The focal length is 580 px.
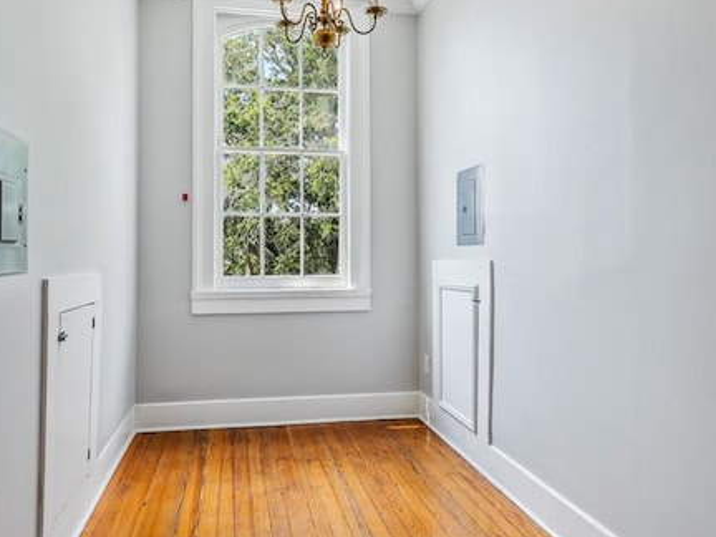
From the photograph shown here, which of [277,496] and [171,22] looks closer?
[277,496]

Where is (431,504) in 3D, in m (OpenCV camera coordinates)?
(0.30, 0.96, 2.38)

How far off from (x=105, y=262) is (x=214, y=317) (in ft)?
3.26

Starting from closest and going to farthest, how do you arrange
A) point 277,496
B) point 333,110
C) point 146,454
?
point 277,496
point 146,454
point 333,110

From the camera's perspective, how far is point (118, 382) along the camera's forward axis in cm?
285

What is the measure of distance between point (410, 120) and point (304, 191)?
2.68ft

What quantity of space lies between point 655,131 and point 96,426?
7.52 feet

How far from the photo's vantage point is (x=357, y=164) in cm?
359

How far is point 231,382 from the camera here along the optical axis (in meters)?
3.43

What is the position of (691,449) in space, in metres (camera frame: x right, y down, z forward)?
(0.88, 0.48, 1.57)

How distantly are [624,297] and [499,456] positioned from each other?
1.08m

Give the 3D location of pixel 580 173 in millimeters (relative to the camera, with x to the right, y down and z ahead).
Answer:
(763, -329, 2012)

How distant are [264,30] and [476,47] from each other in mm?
1438

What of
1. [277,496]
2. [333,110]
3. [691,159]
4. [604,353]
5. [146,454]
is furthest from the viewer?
[333,110]

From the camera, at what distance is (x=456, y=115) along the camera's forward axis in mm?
3063

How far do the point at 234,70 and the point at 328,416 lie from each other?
87.2 inches

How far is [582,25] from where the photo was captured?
2011mm

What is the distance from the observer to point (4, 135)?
1.42 meters

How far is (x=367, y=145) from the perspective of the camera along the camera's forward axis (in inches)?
141

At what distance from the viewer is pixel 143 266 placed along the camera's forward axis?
331cm

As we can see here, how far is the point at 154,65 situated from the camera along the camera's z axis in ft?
10.9

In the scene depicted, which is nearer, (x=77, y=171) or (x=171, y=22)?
(x=77, y=171)

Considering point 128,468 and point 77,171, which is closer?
point 77,171
